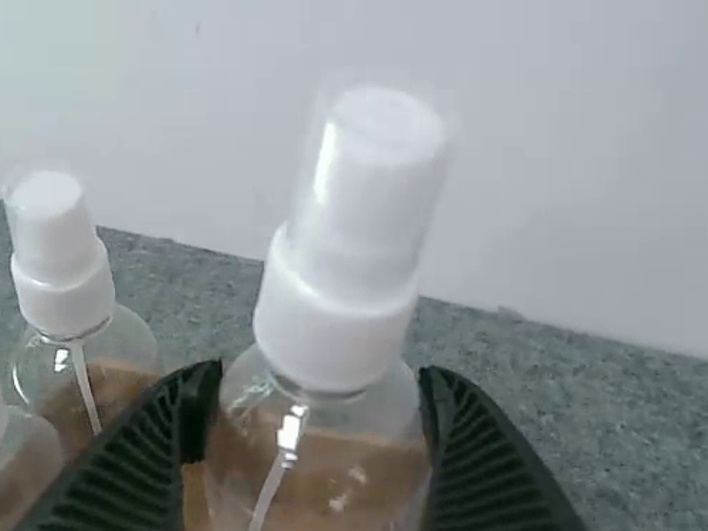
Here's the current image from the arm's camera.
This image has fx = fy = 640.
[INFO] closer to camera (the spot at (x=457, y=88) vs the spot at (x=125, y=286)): the spot at (x=457, y=88)
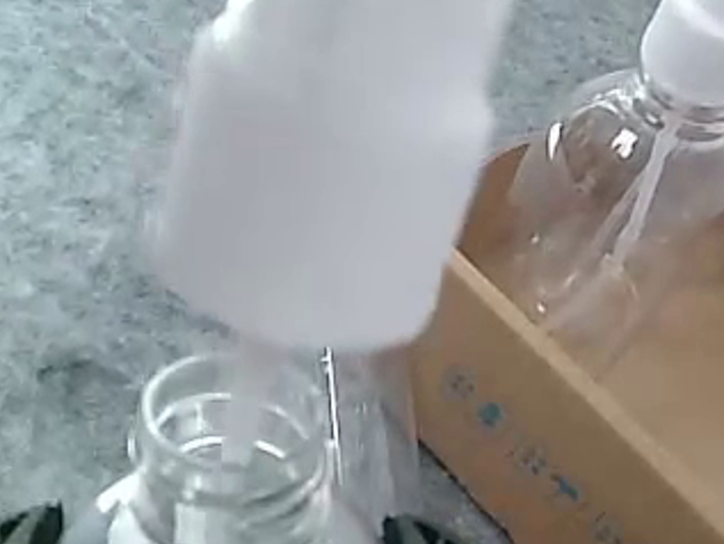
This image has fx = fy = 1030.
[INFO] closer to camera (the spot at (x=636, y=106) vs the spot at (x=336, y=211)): the spot at (x=336, y=211)
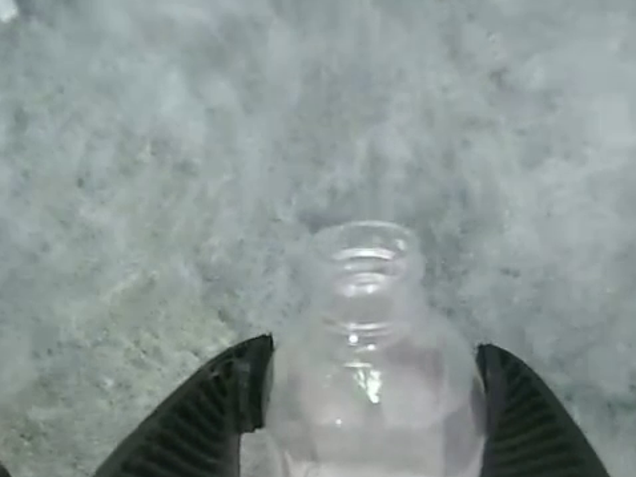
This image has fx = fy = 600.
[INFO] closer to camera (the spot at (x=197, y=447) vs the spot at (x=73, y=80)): the spot at (x=197, y=447)
